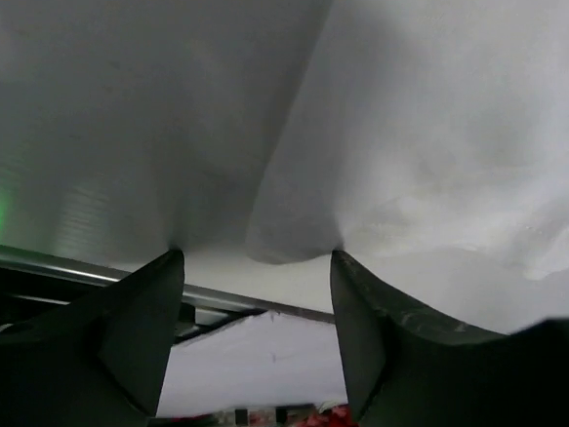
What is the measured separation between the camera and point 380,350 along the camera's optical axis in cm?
8.4

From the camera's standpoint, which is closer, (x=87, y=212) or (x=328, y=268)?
(x=87, y=212)

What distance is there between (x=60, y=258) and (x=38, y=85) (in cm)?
8.4

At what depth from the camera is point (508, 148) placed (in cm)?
11.2

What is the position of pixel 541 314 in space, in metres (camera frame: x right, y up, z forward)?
(0.190, -0.075, 0.288)

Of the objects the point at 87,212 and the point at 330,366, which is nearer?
the point at 87,212

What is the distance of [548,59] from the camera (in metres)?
0.09

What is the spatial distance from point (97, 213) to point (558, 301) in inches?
11.30

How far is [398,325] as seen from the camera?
0.08 metres

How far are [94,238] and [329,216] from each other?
3.24 inches

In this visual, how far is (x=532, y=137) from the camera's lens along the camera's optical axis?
0.11 metres

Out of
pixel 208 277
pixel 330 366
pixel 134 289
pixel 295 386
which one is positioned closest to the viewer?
pixel 134 289

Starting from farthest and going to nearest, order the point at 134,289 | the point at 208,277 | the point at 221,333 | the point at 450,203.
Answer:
1. the point at 221,333
2. the point at 208,277
3. the point at 450,203
4. the point at 134,289

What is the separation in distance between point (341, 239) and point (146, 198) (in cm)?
7.5

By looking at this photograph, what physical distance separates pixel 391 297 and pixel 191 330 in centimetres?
16.8

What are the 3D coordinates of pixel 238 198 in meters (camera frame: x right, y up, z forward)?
(-0.014, 0.005, 0.119)

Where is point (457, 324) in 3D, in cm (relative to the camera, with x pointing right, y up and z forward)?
(3.5, -2.3, 7.9)

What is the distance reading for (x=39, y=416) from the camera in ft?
0.20

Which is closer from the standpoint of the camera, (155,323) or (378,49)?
(378,49)

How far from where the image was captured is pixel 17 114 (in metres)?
0.08

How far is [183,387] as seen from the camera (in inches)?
15.57

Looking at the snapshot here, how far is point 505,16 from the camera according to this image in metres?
0.08

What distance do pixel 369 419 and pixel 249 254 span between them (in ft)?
0.25
